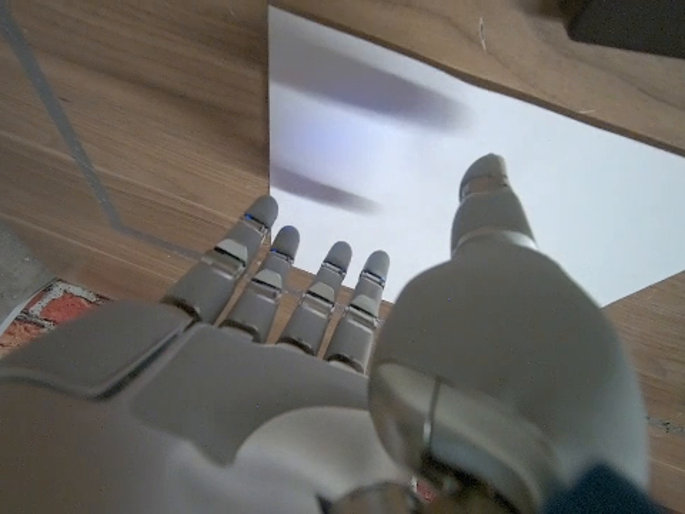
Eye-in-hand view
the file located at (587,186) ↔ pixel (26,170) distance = 51.1 centimetres
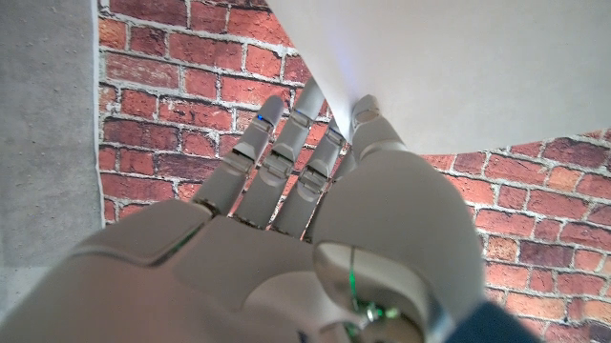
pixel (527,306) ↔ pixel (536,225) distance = 21.6 centimetres
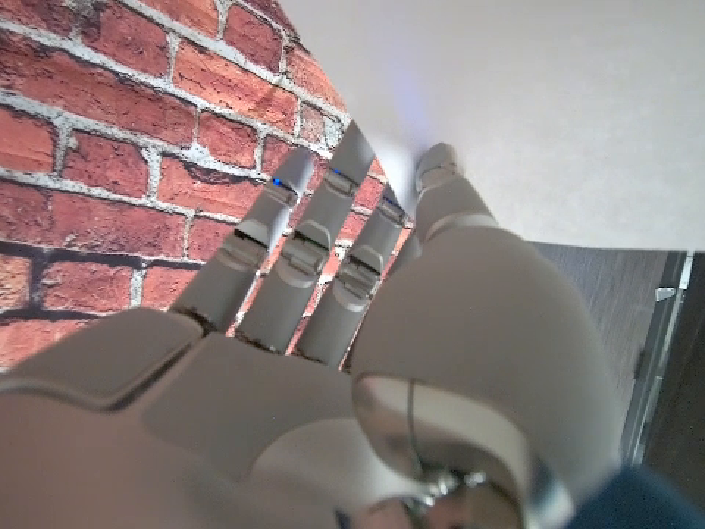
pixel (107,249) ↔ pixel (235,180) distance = 18.4 centimetres
